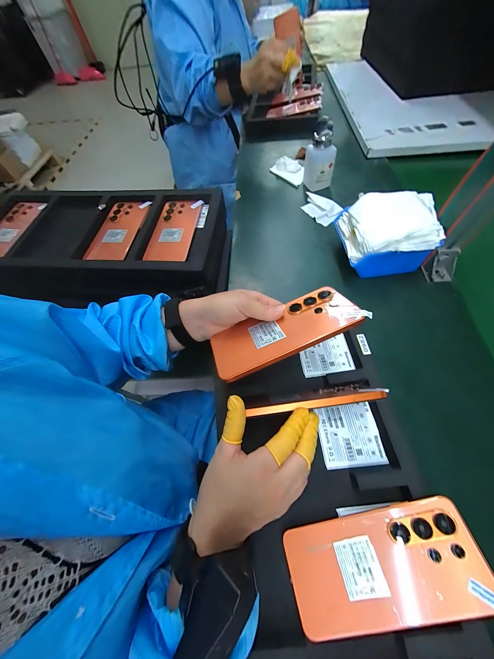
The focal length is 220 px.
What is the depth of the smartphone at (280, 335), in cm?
26.0
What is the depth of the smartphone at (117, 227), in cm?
43.0
